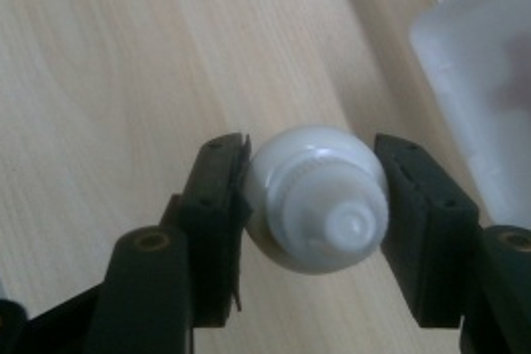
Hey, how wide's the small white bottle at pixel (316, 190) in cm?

2.7

